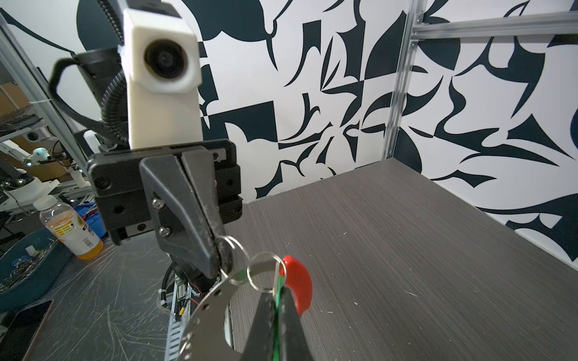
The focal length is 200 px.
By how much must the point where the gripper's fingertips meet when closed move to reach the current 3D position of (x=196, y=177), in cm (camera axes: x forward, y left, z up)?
(3.2, 4.8, 5.3)

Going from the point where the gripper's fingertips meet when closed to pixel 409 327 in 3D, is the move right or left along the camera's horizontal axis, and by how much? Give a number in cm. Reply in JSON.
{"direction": "right", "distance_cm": 25.2}

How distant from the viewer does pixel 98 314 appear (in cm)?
47.1

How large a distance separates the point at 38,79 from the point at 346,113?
848 mm

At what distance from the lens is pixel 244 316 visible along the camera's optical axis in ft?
1.409

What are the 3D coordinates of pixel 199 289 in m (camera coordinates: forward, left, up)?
(0.437, 0.165, -0.216)

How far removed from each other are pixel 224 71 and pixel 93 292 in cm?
64.3

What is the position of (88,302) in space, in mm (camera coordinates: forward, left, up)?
(497, 460, -277)

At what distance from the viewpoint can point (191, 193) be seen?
117 mm

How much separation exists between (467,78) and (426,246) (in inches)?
17.32

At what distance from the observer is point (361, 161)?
2.882ft

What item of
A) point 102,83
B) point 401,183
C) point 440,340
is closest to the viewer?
point 102,83

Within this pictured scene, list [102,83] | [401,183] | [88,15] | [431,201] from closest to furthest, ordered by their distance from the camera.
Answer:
[102,83], [88,15], [431,201], [401,183]

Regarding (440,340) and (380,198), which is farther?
(380,198)

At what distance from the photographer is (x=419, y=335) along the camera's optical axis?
0.366 meters

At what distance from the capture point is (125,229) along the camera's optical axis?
152 mm

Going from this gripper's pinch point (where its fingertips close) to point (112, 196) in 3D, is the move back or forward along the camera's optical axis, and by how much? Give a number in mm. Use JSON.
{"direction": "forward", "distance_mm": 36}

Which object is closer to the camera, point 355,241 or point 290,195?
point 355,241

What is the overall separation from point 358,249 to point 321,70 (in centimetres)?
51.3

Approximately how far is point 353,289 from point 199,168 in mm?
445

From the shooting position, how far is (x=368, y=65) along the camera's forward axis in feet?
2.218

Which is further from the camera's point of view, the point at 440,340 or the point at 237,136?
the point at 237,136

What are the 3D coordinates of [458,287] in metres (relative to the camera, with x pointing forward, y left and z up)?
(0.421, -0.381, -0.204)

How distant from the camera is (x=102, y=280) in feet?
1.777

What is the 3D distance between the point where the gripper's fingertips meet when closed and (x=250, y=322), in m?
0.398

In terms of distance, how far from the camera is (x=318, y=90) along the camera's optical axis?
2.197ft

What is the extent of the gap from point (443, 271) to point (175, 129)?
22.95 inches
